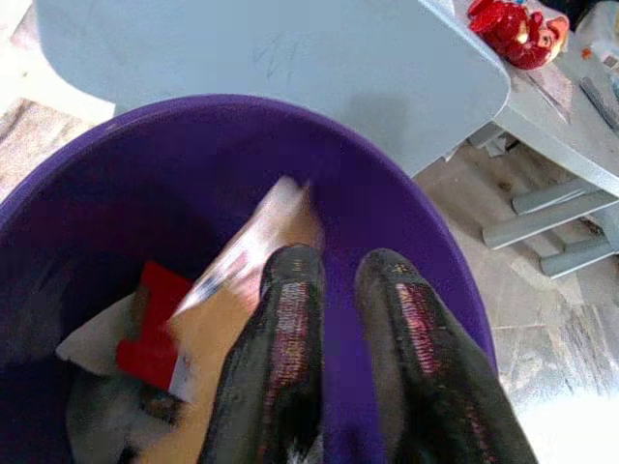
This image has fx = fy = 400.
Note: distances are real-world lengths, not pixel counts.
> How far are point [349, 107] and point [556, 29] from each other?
0.588 m
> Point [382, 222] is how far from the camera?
0.311 m
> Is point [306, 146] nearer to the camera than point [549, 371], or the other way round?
point [306, 146]
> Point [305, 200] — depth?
0.313 m
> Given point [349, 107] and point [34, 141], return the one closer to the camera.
point [349, 107]
